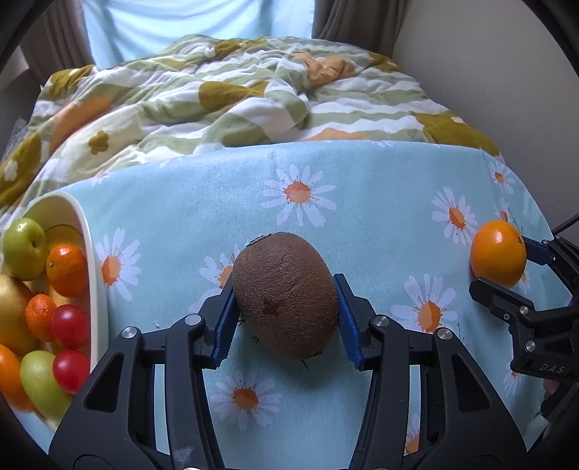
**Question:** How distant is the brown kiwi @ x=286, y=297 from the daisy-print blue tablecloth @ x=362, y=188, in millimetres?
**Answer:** My estimate is 112 mm.

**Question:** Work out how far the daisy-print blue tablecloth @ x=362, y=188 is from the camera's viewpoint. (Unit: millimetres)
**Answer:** Roughly 167 mm from the viewpoint.

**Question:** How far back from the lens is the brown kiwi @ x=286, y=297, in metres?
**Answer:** Around 0.090 m.

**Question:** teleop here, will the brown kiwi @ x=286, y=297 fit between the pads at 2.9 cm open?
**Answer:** no

